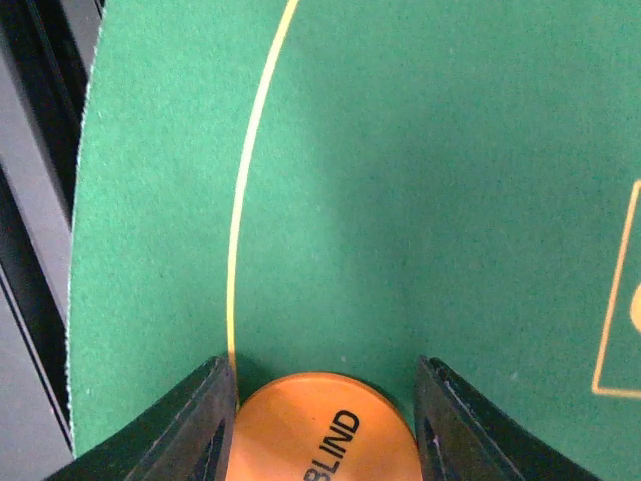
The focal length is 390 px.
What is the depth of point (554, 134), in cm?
9.3
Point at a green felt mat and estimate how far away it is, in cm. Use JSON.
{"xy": [401, 150], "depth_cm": 9.0}
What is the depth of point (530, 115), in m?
0.09
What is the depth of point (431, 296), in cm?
9.5
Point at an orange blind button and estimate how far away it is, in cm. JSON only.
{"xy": [322, 436], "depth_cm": 9.1}
